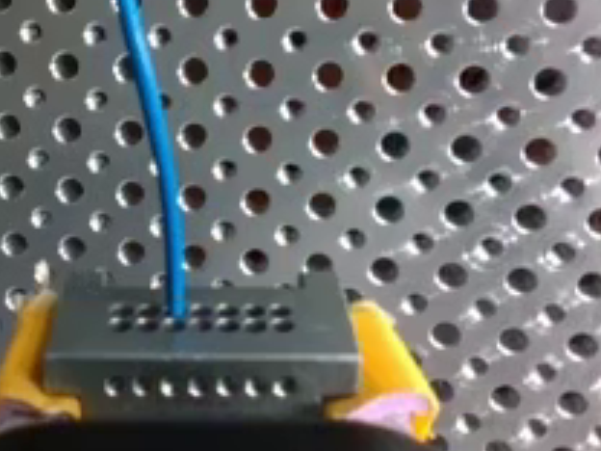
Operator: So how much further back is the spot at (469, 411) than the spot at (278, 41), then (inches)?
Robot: about 1.5 in
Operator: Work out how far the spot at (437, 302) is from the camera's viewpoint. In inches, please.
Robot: about 11.0 in
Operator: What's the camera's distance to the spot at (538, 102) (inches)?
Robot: about 10.1 in
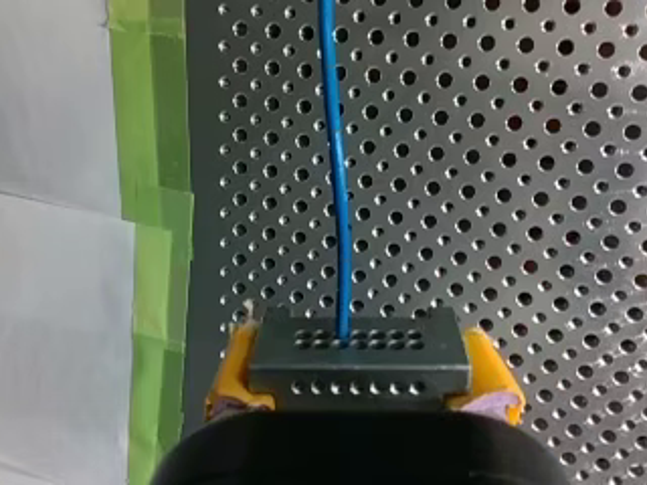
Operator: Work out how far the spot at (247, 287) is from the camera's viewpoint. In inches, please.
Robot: about 15.8 in
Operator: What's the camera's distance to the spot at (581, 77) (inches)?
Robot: about 12.5 in
